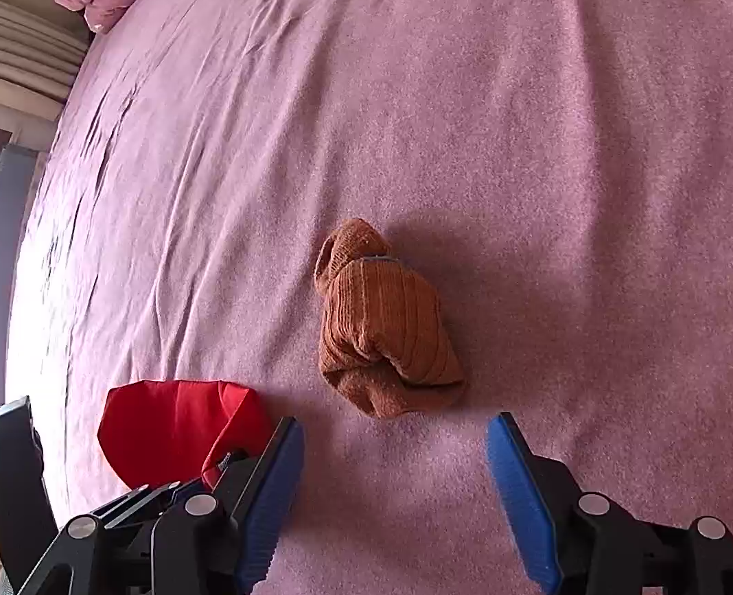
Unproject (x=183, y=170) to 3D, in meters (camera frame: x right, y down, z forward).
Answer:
(-0.162, -0.113, 0.337)

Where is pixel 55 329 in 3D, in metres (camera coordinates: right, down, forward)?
(-0.528, 0.046, 0.568)

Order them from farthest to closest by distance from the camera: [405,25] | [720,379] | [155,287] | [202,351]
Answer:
[155,287], [202,351], [405,25], [720,379]

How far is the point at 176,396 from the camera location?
27.4 cm

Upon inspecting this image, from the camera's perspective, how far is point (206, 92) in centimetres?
34.6

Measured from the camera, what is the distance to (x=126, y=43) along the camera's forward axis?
72.4 cm

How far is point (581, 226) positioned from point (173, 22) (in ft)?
2.21

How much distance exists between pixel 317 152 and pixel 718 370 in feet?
0.73

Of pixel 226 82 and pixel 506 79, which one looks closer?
pixel 506 79

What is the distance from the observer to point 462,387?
15.8 centimetres

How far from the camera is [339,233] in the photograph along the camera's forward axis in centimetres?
18.7

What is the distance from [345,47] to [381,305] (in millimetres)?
188

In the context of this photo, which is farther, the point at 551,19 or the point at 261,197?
the point at 261,197

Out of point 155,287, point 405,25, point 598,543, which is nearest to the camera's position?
point 598,543

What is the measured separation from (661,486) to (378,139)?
200 millimetres

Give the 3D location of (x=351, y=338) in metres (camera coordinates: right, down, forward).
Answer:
(-0.005, 0.014, 0.141)

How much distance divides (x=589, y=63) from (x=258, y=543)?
0.21m

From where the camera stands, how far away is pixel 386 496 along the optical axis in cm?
17.4

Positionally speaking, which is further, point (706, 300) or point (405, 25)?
point (405, 25)

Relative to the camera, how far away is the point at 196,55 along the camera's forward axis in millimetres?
393

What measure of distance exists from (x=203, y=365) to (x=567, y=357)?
0.750 feet

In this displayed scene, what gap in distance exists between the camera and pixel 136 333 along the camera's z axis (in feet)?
1.12

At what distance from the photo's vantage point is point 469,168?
17.3 cm
